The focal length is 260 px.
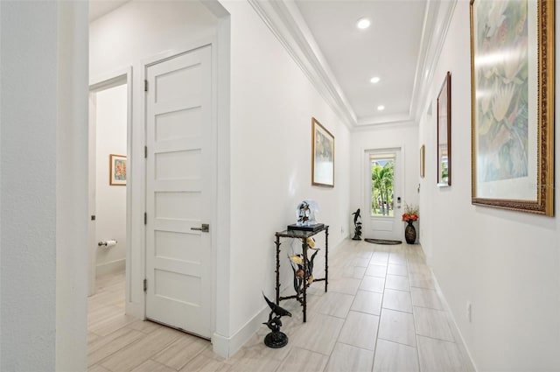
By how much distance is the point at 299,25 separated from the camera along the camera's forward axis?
260cm

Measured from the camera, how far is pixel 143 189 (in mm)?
2316

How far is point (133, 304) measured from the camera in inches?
92.5

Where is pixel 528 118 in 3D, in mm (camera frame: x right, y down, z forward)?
(906, -246, 933)

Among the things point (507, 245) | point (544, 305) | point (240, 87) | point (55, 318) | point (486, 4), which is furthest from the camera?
point (240, 87)

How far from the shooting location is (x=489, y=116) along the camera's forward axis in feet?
4.25

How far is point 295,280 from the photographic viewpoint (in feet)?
8.28

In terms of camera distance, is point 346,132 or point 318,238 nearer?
point 318,238

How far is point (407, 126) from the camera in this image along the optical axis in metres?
5.87

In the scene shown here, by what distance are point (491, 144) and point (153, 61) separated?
256 centimetres

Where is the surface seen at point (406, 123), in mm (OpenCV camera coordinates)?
(2889, -1419, 5840)

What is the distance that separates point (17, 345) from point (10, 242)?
236 millimetres

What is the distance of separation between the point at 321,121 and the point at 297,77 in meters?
1.13

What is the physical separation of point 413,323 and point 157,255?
7.63 ft

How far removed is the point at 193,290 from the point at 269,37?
7.63ft

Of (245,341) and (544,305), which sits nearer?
(544,305)

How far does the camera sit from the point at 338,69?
3842 millimetres

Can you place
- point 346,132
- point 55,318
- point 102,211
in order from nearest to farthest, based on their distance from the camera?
point 55,318
point 102,211
point 346,132

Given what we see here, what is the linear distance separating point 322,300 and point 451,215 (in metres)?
1.50

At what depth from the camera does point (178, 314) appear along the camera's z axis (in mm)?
2141

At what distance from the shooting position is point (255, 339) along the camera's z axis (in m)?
2.00

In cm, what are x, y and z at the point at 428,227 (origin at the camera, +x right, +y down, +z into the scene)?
(231, 64, 398)

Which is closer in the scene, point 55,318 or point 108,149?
point 55,318
